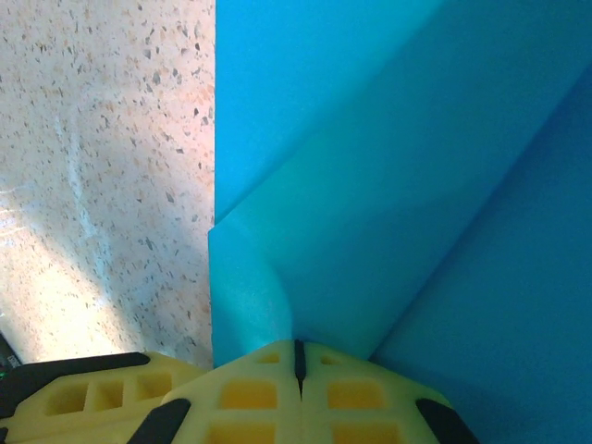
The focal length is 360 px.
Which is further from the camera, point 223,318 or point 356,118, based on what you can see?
point 223,318

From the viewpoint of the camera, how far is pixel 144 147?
0.377 feet

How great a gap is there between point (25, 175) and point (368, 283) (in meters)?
0.21

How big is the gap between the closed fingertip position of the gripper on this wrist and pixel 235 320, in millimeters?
25

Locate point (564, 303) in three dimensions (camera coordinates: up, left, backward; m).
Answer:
(-0.012, -0.040, -0.054)

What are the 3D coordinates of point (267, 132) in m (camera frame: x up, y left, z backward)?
(0.021, 0.007, -0.080)

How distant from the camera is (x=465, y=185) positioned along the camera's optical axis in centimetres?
5.8

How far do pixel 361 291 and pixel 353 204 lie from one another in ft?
0.06

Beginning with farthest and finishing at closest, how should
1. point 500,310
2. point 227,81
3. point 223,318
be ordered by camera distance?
point 223,318, point 227,81, point 500,310

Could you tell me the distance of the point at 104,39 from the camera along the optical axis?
112 millimetres

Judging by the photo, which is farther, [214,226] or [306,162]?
[214,226]

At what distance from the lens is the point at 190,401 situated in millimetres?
61

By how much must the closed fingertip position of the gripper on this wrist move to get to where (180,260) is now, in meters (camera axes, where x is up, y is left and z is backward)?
(0.023, 0.040, -0.028)

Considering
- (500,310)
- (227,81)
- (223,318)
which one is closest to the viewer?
(500,310)

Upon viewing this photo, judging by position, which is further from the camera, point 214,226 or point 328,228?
point 214,226

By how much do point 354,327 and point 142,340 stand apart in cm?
11.9

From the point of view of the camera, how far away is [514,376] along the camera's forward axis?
61mm

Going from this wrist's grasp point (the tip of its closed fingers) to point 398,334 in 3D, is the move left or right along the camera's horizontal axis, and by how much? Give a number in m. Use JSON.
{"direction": "right", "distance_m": 0.019}

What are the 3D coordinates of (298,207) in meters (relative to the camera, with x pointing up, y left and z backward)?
(0.004, 0.000, -0.079)

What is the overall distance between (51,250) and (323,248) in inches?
7.88

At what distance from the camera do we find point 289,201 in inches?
3.17

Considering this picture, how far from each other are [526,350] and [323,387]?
0.04 metres

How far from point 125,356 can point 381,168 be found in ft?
0.34

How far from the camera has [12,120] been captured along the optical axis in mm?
189

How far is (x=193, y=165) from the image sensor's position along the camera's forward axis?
0.334 ft

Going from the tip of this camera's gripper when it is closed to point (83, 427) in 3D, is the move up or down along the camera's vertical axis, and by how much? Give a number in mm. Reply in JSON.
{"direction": "down", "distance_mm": 18}

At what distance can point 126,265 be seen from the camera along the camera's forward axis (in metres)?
0.15
